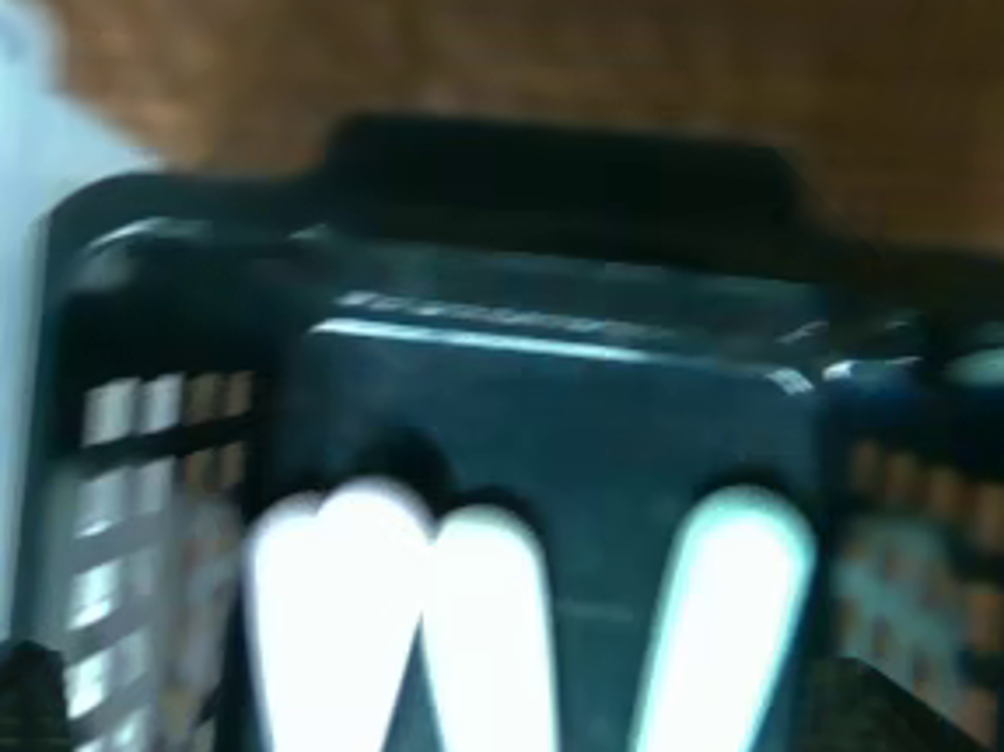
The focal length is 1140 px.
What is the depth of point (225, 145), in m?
0.220
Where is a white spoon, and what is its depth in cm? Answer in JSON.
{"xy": [743, 554], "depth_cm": 19.7}
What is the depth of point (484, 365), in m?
0.211
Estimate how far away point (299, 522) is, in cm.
20.8
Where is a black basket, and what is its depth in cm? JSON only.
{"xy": [613, 358], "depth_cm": 20.8}
